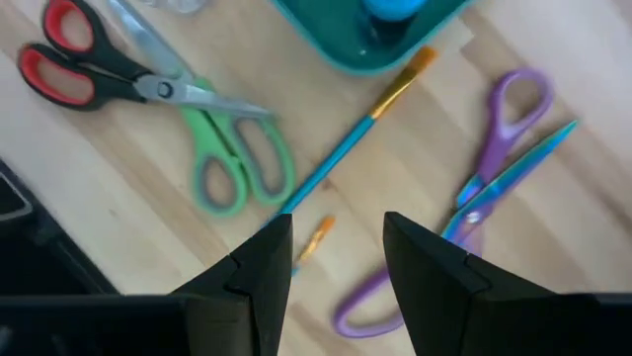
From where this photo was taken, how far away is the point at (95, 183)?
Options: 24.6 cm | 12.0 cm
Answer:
24.6 cm
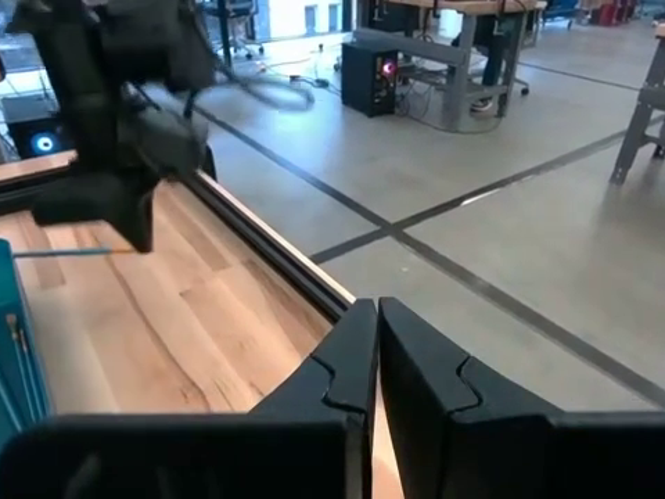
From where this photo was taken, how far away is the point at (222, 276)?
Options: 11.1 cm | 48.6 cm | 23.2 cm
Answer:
48.6 cm
